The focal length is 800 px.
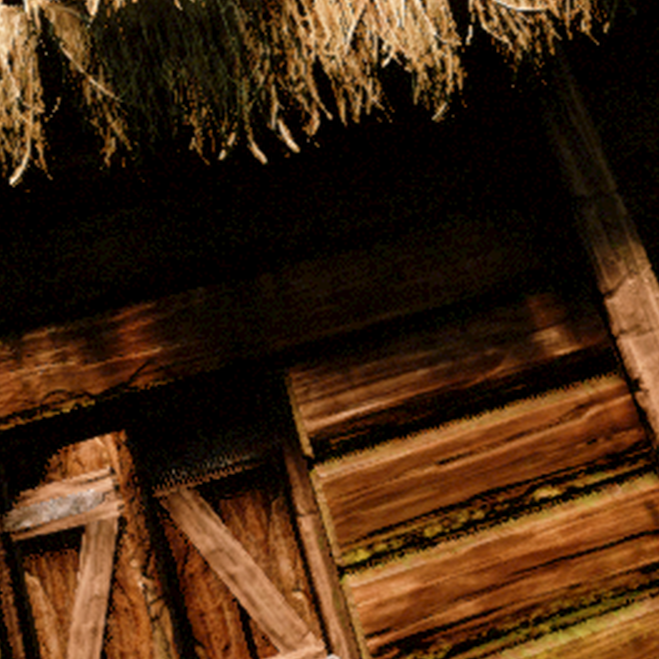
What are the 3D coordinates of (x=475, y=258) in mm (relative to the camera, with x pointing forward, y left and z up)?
(3091, -540, 288)

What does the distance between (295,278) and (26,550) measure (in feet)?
4.34

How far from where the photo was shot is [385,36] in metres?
2.66

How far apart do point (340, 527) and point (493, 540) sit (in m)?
0.54

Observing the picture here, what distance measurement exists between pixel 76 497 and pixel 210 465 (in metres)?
0.49

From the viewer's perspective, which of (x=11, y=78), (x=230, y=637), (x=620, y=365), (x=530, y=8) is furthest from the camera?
(x=620, y=365)

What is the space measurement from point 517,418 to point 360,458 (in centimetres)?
60

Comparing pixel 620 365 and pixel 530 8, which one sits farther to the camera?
pixel 620 365

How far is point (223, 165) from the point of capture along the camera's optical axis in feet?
9.70

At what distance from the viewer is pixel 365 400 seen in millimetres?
2959

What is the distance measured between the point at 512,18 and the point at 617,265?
101 cm

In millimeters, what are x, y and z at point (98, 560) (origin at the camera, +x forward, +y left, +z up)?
(2681, 763, -732)

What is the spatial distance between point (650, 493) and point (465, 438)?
0.70m

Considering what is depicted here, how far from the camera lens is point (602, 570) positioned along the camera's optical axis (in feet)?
10.1

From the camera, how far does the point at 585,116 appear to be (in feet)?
10.4

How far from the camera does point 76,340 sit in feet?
9.01

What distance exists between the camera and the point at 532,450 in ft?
10.0

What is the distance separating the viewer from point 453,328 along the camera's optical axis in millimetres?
3054

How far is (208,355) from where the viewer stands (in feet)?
9.29

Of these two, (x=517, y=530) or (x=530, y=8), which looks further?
(x=517, y=530)

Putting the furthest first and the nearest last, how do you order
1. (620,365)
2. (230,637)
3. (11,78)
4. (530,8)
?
(620,365), (230,637), (530,8), (11,78)

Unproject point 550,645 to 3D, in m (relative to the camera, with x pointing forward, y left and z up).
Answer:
(3.01, -0.73, -1.04)
